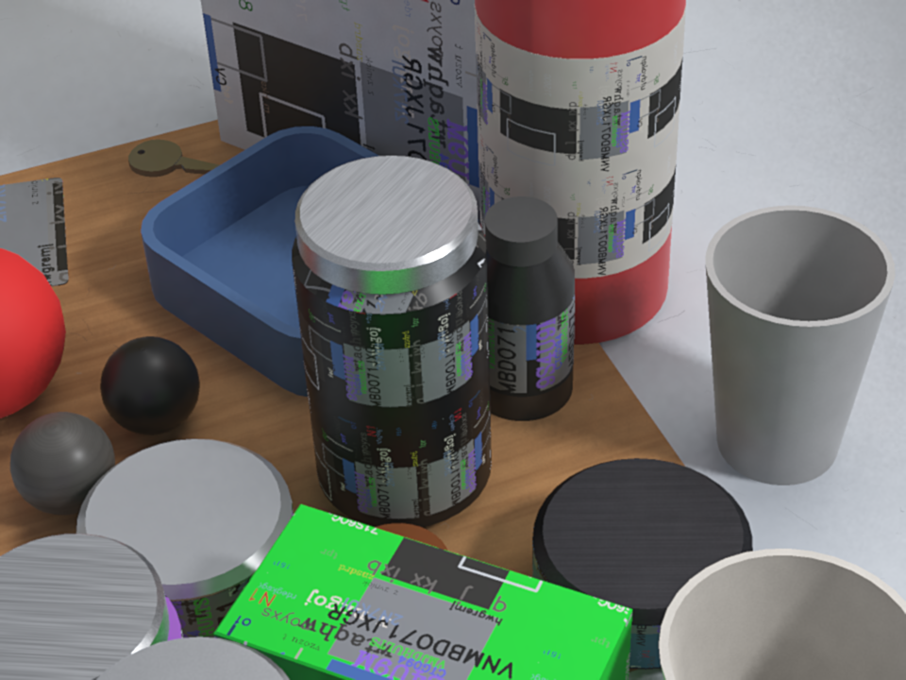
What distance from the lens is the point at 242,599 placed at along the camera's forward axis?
63.5cm

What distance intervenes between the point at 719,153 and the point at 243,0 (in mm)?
255

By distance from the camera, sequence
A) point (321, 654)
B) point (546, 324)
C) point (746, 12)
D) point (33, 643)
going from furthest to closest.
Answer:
point (746, 12), point (546, 324), point (321, 654), point (33, 643)

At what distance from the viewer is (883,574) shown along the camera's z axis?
0.733 m

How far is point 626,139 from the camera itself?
0.762 m

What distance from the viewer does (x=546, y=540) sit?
0.703 meters

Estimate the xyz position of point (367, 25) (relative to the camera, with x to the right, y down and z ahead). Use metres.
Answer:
(-0.040, -0.145, 0.846)

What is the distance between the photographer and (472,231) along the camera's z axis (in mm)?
675

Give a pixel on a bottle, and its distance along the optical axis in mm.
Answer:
(528, 311), 757 mm

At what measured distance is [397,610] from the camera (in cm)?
62.9

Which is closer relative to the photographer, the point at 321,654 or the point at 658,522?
the point at 321,654

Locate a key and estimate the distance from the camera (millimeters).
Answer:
[163,160], 943 millimeters

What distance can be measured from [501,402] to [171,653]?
0.293 metres

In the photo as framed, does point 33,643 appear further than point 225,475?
No

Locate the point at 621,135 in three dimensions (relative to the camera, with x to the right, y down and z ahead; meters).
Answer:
(0.070, -0.085, 0.759)

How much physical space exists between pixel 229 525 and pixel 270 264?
198mm

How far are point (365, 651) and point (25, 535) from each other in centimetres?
20.7

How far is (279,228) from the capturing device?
2.953ft

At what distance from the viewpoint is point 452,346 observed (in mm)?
690
